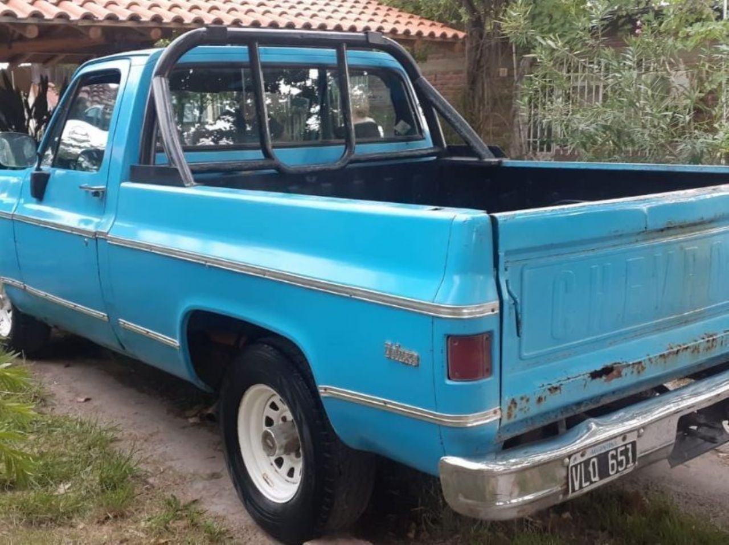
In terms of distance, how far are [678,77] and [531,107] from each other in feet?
6.41

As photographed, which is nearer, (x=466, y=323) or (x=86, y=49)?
(x=466, y=323)

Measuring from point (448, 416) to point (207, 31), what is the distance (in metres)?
2.33

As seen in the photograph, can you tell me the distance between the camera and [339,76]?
450 cm

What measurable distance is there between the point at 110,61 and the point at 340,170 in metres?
1.37

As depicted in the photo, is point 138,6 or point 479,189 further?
point 138,6

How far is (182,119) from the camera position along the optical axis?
4.22 meters

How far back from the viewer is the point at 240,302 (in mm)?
3164

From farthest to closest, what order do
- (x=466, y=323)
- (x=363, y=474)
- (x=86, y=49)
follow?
1. (x=86, y=49)
2. (x=363, y=474)
3. (x=466, y=323)

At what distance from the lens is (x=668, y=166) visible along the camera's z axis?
3906 mm

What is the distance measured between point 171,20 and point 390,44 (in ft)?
15.1

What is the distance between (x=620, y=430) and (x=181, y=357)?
1.94 metres

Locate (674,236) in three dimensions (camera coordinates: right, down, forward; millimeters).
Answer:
(1091, -127, 2873)

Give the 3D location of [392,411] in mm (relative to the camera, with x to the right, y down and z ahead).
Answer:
(88, 436, 2557)

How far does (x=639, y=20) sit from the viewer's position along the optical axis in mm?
8312

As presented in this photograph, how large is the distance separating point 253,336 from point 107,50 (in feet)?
24.5

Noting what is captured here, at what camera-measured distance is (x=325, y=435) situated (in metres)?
2.96

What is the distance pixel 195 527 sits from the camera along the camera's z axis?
11.3 ft

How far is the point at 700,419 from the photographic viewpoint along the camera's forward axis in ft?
10.6

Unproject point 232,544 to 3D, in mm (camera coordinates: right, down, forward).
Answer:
(-534, 1095, 3285)

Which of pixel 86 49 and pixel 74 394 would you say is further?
pixel 86 49

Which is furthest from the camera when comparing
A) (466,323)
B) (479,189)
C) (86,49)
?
(86,49)

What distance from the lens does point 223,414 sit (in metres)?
3.50
